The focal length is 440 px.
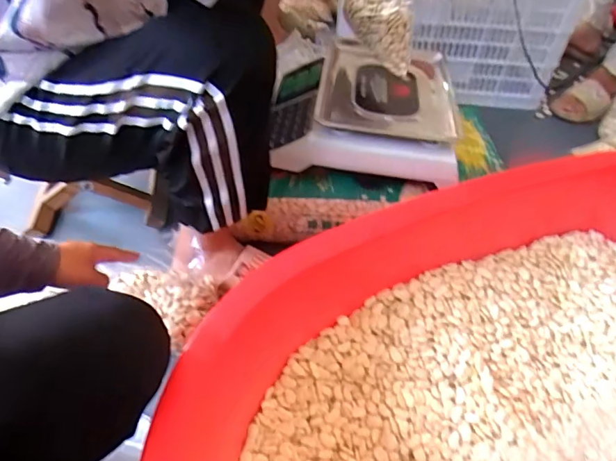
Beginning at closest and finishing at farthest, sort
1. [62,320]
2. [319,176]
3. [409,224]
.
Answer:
[62,320] < [409,224] < [319,176]

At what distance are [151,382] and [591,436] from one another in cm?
58.3

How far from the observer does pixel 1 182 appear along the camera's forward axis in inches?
38.27

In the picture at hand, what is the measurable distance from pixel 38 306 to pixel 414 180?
22.55 inches

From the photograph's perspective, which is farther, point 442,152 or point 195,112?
point 442,152

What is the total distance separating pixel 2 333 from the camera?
38.0 centimetres

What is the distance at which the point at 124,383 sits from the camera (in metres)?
0.406

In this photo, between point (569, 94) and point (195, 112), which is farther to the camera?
point (569, 94)

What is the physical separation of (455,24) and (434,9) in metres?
0.067

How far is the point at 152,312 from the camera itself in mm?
435

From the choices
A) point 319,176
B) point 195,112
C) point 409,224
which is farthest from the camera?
point 319,176

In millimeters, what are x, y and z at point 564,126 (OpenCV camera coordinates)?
(682, -277, 1179)

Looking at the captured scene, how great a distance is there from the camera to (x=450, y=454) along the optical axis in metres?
0.573

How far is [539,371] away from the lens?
2.181ft

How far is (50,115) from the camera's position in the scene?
58.3 centimetres

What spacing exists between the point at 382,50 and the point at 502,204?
31.2 centimetres

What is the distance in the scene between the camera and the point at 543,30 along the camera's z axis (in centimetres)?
107.8

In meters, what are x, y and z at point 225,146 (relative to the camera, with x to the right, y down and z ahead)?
(-0.108, -0.111, 0.582)

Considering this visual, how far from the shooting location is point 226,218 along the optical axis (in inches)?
26.24

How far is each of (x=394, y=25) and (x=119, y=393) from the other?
63.0 cm

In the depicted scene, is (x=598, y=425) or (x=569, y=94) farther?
(x=569, y=94)

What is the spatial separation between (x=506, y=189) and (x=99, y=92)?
57.1cm

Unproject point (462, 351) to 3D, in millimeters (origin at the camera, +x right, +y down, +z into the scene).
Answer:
(221, 173, 633)
